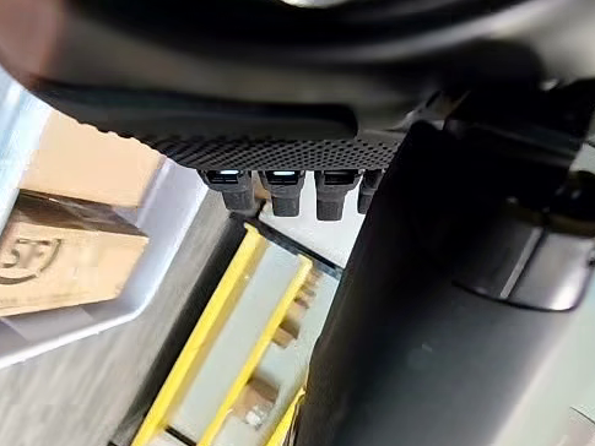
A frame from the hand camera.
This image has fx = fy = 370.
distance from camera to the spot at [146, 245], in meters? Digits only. 0.701
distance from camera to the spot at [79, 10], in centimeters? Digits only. 5.3
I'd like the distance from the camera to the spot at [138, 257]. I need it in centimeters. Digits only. 66.9
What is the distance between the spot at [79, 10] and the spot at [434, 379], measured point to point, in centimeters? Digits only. 7.5
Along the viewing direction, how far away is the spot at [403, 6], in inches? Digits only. 1.9
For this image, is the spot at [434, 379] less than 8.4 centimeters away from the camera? Yes
